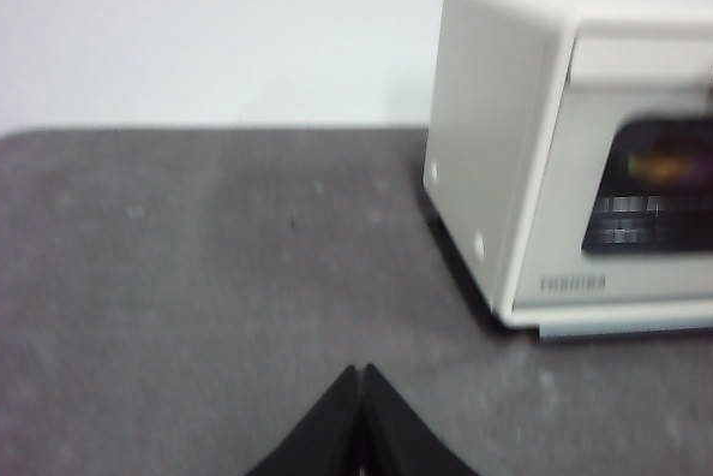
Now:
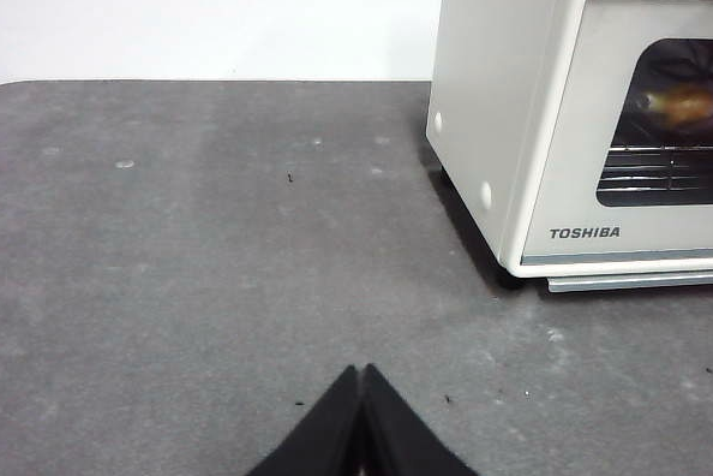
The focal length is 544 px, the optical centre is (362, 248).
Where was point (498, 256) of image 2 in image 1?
[491, 303]
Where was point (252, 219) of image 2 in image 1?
[257, 265]
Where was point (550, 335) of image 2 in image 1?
[541, 380]
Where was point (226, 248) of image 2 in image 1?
[231, 294]
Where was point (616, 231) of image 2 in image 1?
[602, 280]
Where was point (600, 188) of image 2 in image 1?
[586, 240]
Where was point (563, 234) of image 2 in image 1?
[552, 283]
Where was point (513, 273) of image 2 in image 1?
[505, 320]
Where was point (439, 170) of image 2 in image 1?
[436, 216]
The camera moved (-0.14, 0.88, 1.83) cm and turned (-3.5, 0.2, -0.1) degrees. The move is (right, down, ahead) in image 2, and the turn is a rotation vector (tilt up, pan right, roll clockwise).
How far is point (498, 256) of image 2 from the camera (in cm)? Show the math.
Match in image 1: (491, 303)
Lens distortion: small
With the camera's turn undone = (491, 303) rotated by (3.5, -0.2, 0.1) degrees = (488, 270)
Shift in y = 270 - 256 = 14 px
Pixels from centre = 270 - 248 = 22 px
Depth = (focal length * move down - pixels from centre * move ahead) / shift = (544 * 0.88 - 22 * 1.83) / 14 = (478.72 - 40.26) / 14 = 438.46 / 14 = 31.3 cm
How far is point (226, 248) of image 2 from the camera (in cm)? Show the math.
Match in image 1: (231, 294)
Lens distortion: small
With the camera's turn undone = (231, 294) rotated by (3.5, -0.2, 0.1) degrees = (229, 260)
Shift in y = 260 - 248 = 12 px
Pixels from centre = 260 - 248 = 12 px
Depth = (focal length * move down - pixels from centre * move ahead) / shift = (544 * 0.88 - 12 * 1.83) / 12 = (478.72 - 21.96) / 12 = 456.76 / 12 = 38.1 cm
